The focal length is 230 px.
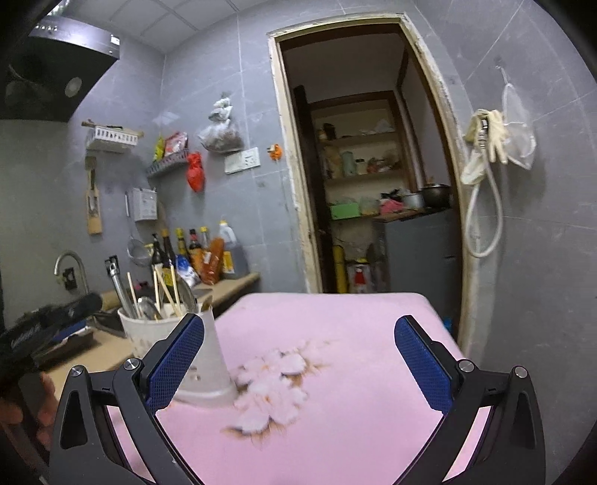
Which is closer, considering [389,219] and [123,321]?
[123,321]

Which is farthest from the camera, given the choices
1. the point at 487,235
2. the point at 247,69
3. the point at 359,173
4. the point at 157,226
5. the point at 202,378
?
the point at 359,173

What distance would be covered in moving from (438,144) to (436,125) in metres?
0.470

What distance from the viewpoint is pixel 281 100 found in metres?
0.863

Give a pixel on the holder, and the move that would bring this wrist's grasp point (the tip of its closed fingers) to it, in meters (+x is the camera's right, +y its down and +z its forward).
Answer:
(175,347), offset (-0.050, 0.004, -0.051)

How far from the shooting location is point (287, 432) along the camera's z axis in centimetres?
18.4

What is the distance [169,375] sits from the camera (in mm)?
69

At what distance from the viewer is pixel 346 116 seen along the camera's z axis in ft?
6.501

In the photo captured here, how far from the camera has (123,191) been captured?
0.842m

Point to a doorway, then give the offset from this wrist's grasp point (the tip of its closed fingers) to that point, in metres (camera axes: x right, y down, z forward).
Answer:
(366, 168), offset (0.663, -0.802, 1.891)

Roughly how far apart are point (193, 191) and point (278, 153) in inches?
18.72

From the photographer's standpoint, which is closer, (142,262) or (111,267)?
(111,267)

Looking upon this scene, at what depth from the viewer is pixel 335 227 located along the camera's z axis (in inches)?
86.22

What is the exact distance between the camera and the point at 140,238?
93.8 centimetres

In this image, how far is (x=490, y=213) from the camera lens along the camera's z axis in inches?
26.53

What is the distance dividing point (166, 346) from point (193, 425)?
21.5cm

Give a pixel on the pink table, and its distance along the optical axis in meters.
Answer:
(355, 429), 0.173 meters

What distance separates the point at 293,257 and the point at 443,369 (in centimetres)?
90.5

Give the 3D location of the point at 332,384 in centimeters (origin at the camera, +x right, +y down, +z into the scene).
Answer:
(4.7, 17.4, 25.5)

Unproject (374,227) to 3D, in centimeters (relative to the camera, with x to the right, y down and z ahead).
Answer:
(54.2, -15.1, 153.5)
